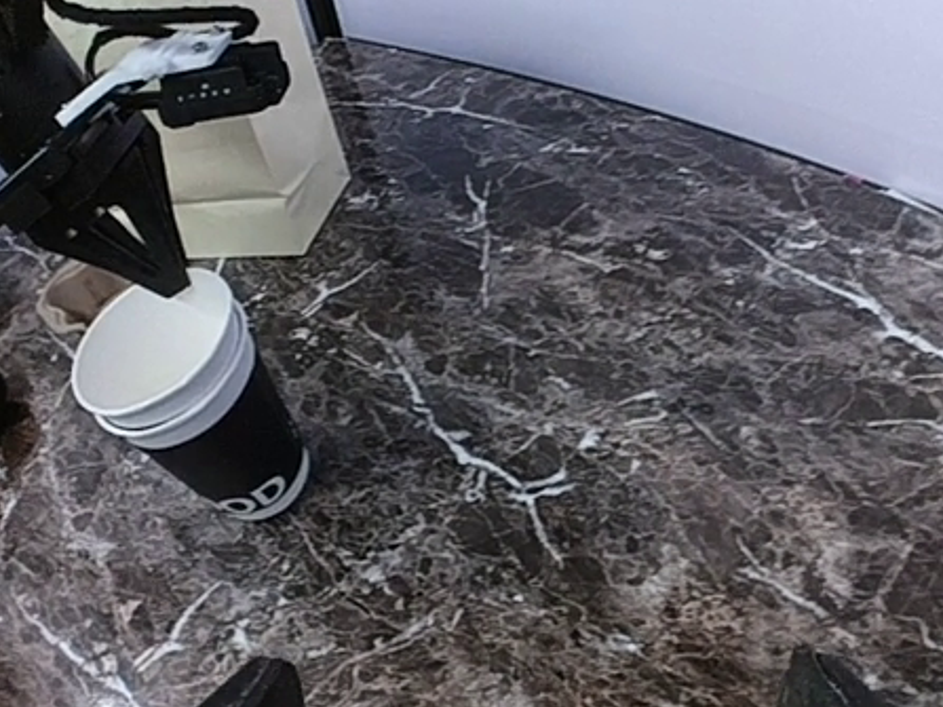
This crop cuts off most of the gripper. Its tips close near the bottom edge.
[INFO] remaining fingertip advance to the cup at 180,372: 20.5 cm
[INFO] the cup at 180,372 left/right of gripper: Left
